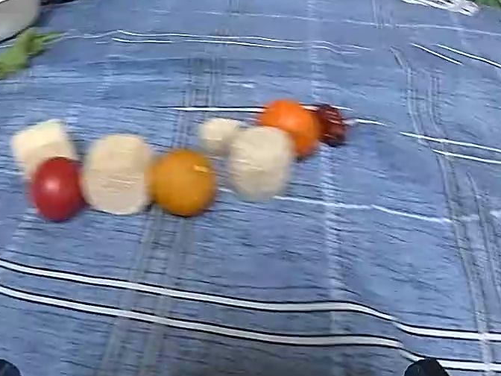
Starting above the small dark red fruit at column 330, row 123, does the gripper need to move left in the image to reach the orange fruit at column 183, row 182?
yes
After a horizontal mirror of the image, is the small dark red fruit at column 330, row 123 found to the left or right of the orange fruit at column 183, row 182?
left
